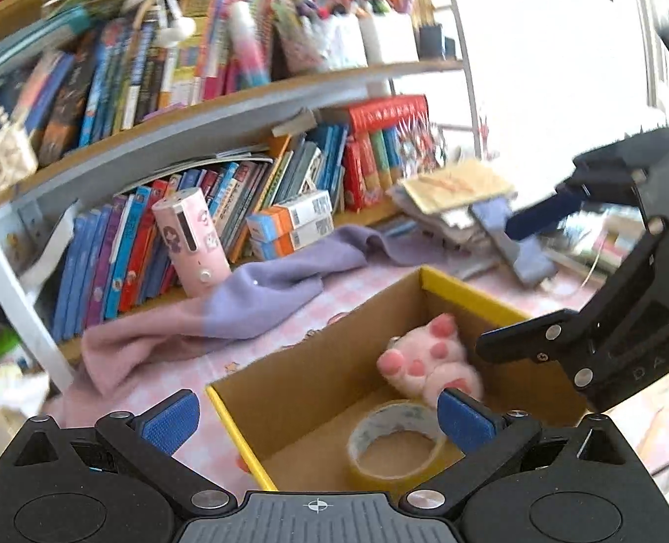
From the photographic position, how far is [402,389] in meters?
0.331

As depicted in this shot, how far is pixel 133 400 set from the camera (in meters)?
0.437

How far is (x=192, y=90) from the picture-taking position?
0.525m

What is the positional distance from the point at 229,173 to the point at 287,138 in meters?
0.121

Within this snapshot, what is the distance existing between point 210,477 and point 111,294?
394mm

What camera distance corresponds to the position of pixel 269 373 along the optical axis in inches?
11.94

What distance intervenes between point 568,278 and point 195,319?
1.829ft

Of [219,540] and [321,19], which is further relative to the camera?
[321,19]

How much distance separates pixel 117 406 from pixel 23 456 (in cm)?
46.0

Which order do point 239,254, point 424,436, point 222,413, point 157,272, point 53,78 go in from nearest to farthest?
point 222,413 → point 424,436 → point 53,78 → point 157,272 → point 239,254

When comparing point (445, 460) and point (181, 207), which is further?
point (181, 207)

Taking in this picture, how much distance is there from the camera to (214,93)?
547mm

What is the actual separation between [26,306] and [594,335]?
25.20 inches

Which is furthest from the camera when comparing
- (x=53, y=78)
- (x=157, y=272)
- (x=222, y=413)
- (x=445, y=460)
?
(x=157, y=272)

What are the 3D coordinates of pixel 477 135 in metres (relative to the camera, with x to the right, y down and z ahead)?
(0.323, -0.311, 0.749)

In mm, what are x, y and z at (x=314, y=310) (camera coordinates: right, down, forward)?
(-30, 59, 553)

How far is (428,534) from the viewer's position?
0.154ft

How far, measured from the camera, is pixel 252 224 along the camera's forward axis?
24.22 inches

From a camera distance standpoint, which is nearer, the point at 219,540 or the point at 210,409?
the point at 219,540

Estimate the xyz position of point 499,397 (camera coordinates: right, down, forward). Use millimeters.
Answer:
(169, 125, 333)

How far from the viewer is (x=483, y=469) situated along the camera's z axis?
0.065 m

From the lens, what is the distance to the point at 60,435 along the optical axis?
65 mm

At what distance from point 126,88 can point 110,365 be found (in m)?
0.430
